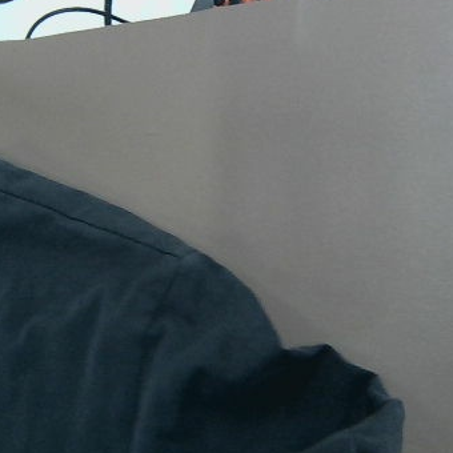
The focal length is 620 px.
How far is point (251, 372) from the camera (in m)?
0.251
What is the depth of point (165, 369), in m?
0.255
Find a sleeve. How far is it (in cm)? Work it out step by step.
Pixel: (285, 437)
Opposite edges: (156, 393), (387, 393)
Span in pixels = 387 - 156 = 231 px
Real span: about 9.3 cm
Depth = focal length * real span / span in pixels = 620 * 9.3 / 231 = 25.0 cm
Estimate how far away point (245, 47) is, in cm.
33.3
